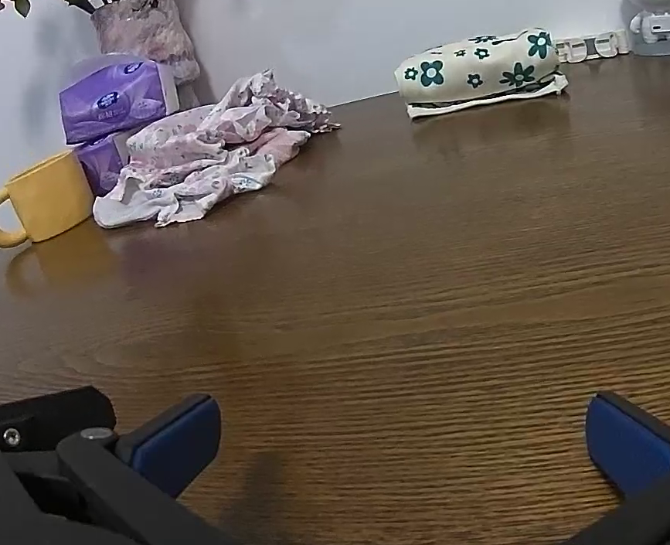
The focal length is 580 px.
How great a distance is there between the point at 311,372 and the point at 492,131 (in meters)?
0.30

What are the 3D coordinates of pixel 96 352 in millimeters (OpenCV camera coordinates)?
(-132, 44, 299)

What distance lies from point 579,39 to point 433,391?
61.0 cm

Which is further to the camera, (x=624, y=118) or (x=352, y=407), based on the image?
(x=624, y=118)

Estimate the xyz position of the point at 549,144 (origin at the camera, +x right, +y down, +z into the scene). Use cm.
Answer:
(14.9, -9.0, 37.9)

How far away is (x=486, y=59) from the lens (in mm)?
513

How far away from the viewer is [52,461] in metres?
0.08

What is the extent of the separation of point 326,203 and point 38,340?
21.8 centimetres

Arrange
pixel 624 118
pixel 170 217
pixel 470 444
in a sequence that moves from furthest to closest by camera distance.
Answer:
pixel 170 217, pixel 624 118, pixel 470 444

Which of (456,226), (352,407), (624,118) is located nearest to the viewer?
(352,407)

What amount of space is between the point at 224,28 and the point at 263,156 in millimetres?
410

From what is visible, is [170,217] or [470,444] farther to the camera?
[170,217]

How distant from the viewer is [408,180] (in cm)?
39.2

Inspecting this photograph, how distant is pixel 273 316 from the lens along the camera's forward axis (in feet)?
0.90

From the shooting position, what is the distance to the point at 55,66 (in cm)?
90.2

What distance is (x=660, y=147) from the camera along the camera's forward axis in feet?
1.05

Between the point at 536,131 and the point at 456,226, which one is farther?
the point at 536,131

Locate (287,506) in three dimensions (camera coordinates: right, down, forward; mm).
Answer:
(-16, 70, 163)

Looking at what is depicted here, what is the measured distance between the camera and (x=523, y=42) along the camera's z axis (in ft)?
1.63

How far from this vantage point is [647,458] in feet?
0.31

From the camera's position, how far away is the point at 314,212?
1.290ft

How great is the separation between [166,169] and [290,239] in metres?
0.21

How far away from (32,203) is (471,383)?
0.56 m
